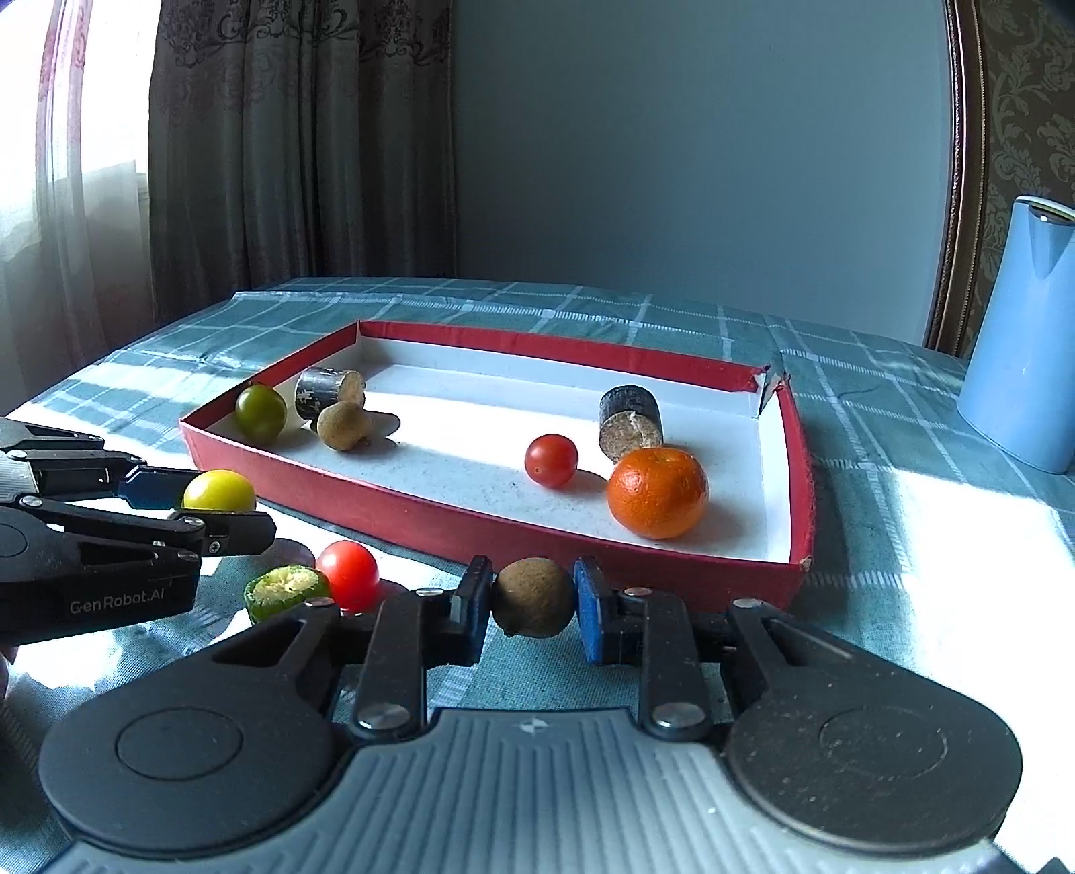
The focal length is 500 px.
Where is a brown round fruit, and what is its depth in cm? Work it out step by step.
Pixel: (535, 596)
Edge pixels: (534, 557), (534, 638)
Size in pixels = 638 - 557 = 81 px
Real size ≈ 2.2 cm
Distance from the camera = focal length · real size / size in pixels = 500 · 2.2 / 81 = 13.6 cm
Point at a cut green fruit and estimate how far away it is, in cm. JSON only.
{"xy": [286, 590], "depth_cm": 14.9}
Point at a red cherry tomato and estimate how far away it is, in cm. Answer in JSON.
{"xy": [348, 575], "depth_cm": 17.2}
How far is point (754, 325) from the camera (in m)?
0.530
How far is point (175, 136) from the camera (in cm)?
64.5
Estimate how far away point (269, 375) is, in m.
0.302
